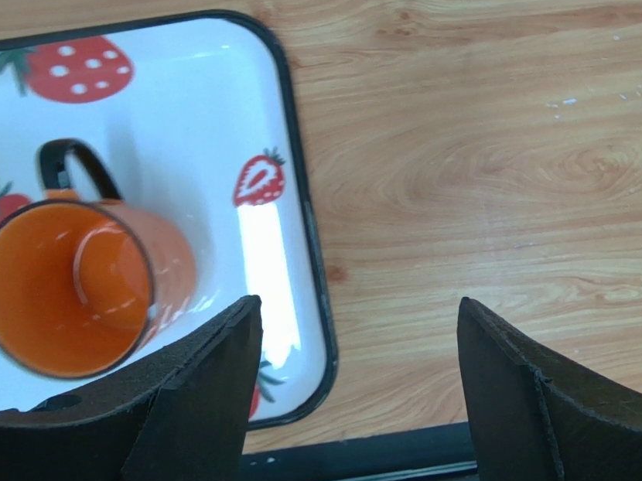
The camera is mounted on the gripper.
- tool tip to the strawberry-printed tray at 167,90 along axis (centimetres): 20
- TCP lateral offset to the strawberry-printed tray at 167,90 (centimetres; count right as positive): -13
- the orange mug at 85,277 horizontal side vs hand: left
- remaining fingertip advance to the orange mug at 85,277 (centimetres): 11
